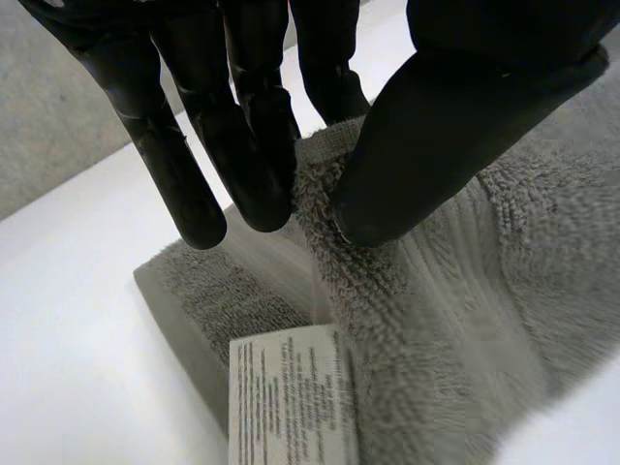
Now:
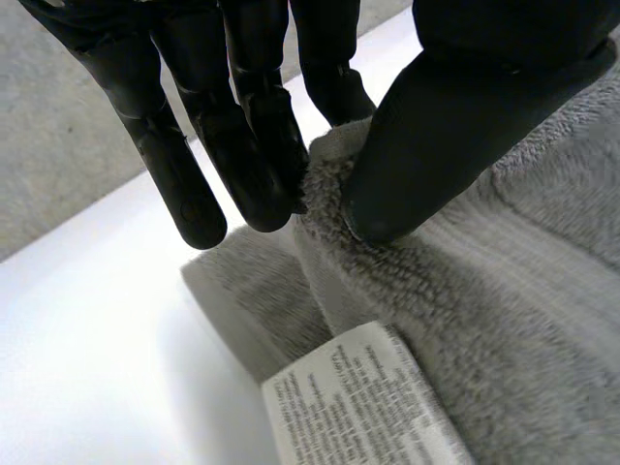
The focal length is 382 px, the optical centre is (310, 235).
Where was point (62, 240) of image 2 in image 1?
[58, 203]
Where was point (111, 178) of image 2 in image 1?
[103, 146]
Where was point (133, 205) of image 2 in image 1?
[125, 172]
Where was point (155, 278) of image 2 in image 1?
[151, 236]
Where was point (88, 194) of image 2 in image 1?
[81, 161]
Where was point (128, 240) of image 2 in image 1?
[123, 204]
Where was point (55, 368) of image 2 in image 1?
[67, 308]
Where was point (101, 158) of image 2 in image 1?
[93, 127]
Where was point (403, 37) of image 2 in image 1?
[381, 21]
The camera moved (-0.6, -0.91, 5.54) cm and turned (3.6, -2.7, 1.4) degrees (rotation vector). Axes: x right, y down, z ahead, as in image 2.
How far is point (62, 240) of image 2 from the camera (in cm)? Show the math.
Match in image 1: (58, 203)
Lens distortion: small
Corrected for the turn = (58, 203) rotated by (-3.6, 2.7, -1.4) degrees = (83, 233)
Parallax in x = 83 - 62 = 21 px
Pixels from centre = 83 - 310 = -227 px
Depth = (focal length · move right - pixels from centre · move ahead) / parallax = (382 · (-0.6) - (-227) · 5.54) / 21 = (-229.2 - (-1257.58)) / 21 = 1028.38 / 21 = 49.0 cm
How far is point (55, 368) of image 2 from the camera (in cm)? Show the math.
Match in image 1: (67, 308)
Lens distortion: small
Corrected for the turn = (67, 308) rotated by (-3.6, 2.7, -1.4) degrees = (90, 336)
Parallax in x = 90 - 55 = 35 px
Pixels from centre = 90 - 310 = -220 px
Depth = (focal length · move right - pixels from centre · move ahead) / parallax = (382 · (-0.6) - (-220) · 5.54) / 35 = (-229.2 - (-1218.8)) / 35 = 989.6 / 35 = 28.3 cm
